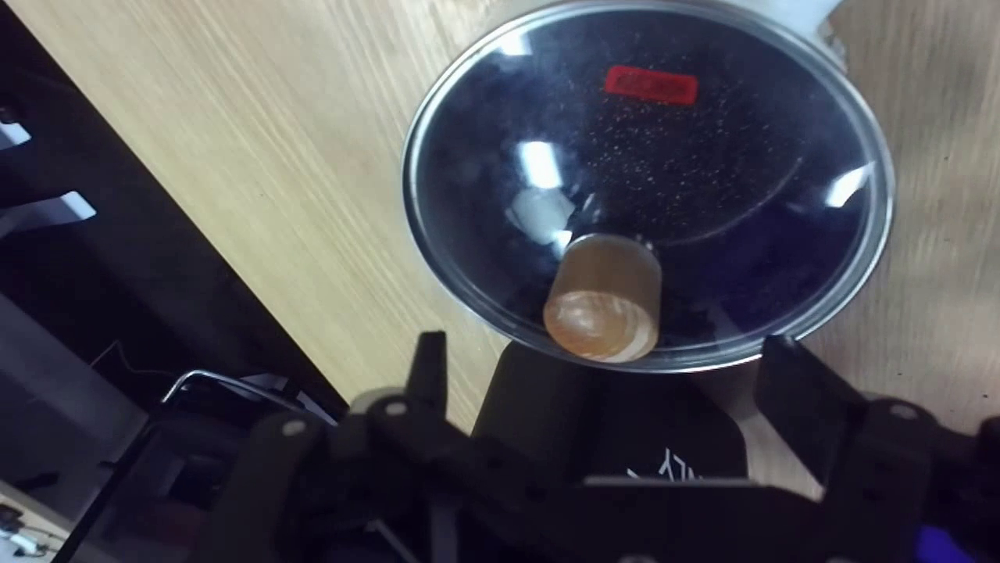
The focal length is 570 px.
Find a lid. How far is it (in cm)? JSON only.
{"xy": [651, 122], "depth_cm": 17.1}
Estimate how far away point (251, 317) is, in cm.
197.5
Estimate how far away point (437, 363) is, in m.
0.137
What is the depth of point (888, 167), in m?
0.160
